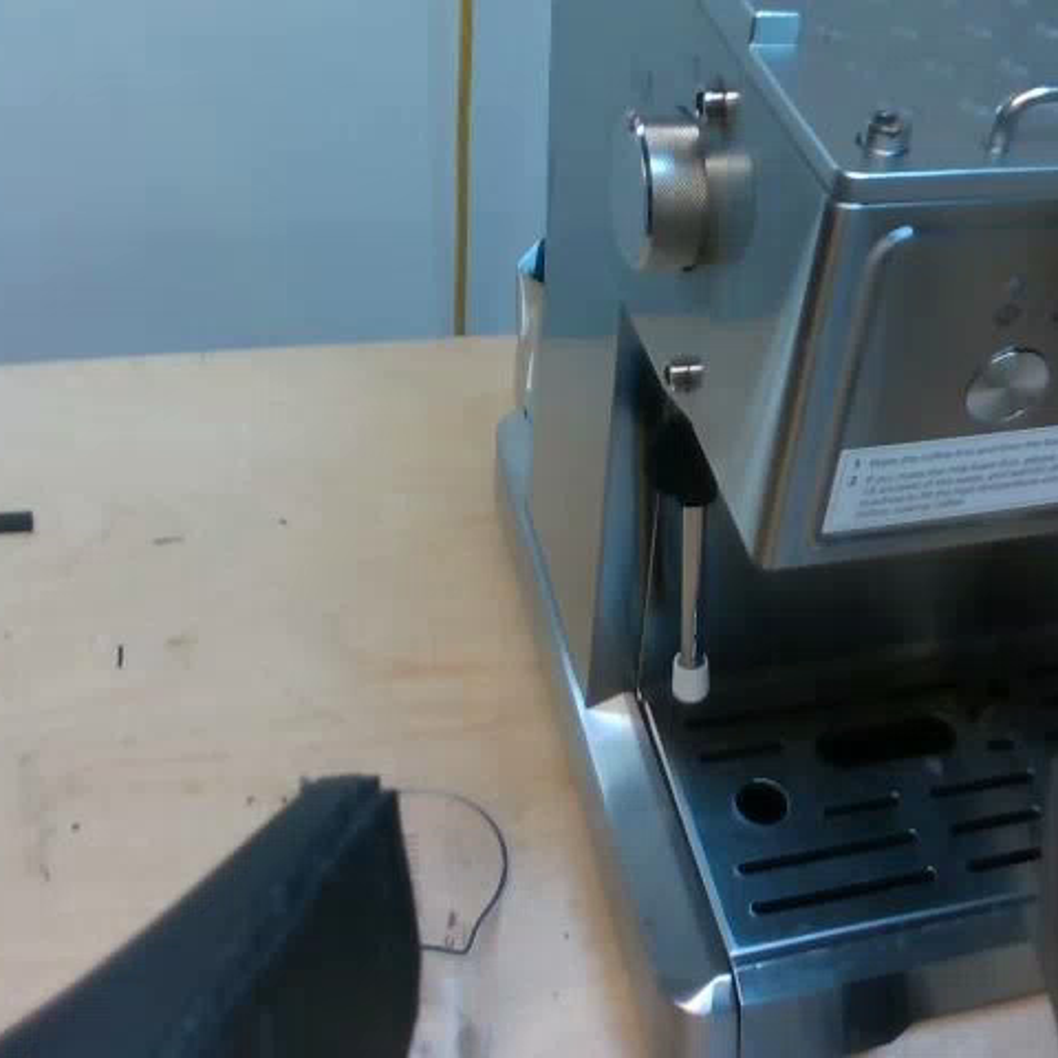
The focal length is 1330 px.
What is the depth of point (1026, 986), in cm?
46.7
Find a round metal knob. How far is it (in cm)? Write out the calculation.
Location: (657, 159)
Edges: (660, 122), (660, 270)
Size in the image = 270 − 122 = 148 px
Actual size ≈ 3.4 cm
Distance from the camera = focal length × actual size / size in the image = 1330 × 3.4 / 148 = 30.6 cm
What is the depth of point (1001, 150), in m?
0.255
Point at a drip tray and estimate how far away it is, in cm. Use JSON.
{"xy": [854, 803], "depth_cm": 47.3}
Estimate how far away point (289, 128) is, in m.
1.029
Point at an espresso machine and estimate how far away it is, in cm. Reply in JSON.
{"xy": [951, 320], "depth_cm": 26.9}
